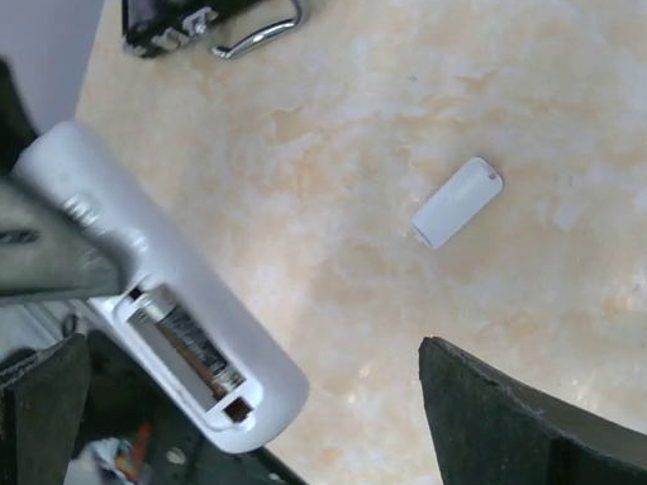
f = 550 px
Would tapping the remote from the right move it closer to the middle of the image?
no
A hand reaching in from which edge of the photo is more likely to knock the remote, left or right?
left
